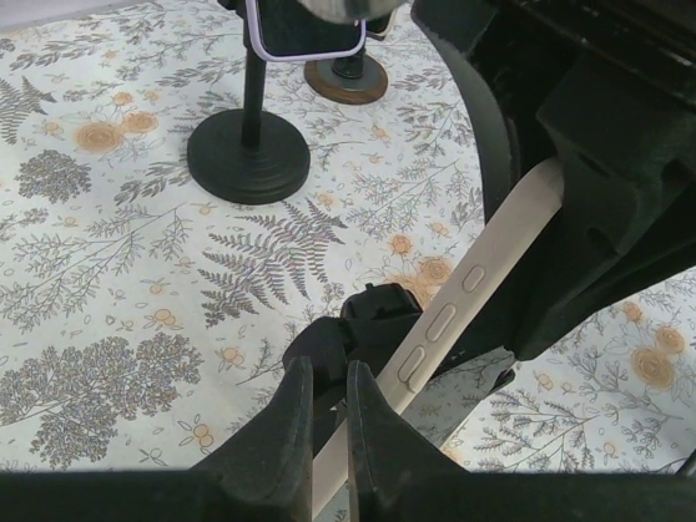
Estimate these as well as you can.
(1) closer to the fingers: the black phone stand @ column 246, row 148 or the cream-cased phone
Solution: The cream-cased phone.
